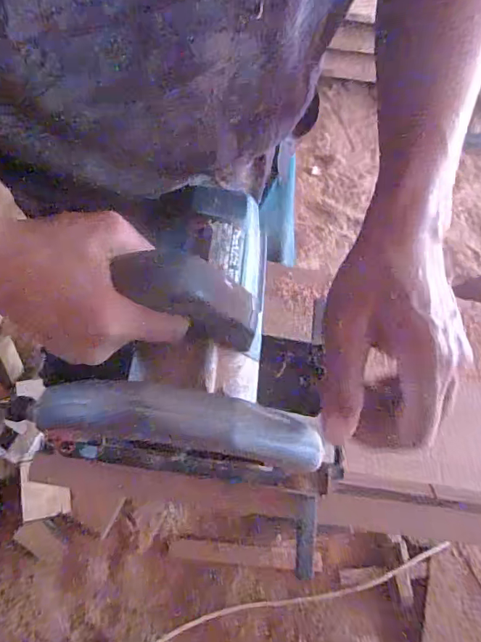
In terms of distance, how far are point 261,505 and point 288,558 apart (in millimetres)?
115

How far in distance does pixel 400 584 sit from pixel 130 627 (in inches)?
21.90

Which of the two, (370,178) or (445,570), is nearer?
(445,570)

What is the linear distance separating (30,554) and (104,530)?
17.3cm

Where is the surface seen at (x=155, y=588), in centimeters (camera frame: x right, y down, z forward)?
(-18.3, 56.5, 99.1)

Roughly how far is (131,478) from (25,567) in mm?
287

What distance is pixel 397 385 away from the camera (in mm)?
282

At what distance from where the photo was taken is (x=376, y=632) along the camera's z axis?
3.149 feet

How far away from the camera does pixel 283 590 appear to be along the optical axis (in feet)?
3.174

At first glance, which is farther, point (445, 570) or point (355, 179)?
point (355, 179)

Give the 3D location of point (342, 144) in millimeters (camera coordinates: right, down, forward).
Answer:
(320, -564, 1498)

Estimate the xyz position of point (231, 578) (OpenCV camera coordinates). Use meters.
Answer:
(-0.024, 0.541, 1.001)

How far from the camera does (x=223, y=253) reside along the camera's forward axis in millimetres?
364

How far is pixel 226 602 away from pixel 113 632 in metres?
0.234

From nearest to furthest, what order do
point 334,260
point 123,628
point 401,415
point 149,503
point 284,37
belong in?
point 284,37, point 401,415, point 123,628, point 149,503, point 334,260

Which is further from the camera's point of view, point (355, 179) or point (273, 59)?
point (355, 179)

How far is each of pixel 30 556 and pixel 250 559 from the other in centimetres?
48.4

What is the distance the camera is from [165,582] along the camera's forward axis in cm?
100.1

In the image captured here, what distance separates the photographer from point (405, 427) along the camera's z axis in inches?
11.05

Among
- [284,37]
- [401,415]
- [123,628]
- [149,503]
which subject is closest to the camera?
[284,37]

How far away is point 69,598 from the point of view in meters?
0.965

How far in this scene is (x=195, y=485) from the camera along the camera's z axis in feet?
3.555

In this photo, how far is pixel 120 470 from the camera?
3.526 ft
